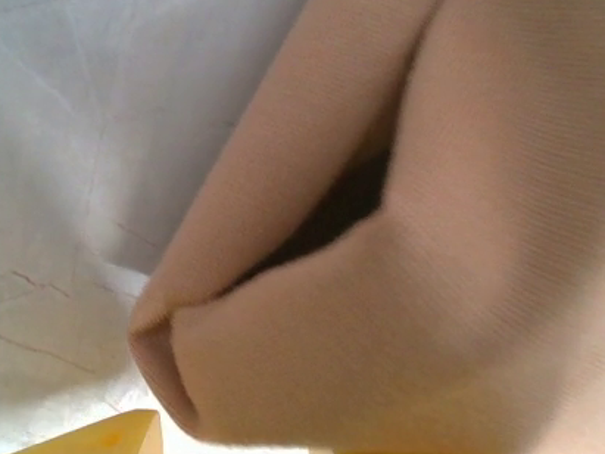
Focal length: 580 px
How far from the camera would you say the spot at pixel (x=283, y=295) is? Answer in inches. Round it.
About 3 in
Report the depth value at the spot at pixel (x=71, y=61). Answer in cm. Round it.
About 7 cm
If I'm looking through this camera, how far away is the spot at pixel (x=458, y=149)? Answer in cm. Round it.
About 7 cm
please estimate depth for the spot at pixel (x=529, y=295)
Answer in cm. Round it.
About 7 cm
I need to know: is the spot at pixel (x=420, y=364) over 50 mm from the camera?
Yes
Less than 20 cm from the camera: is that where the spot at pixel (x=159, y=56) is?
Yes
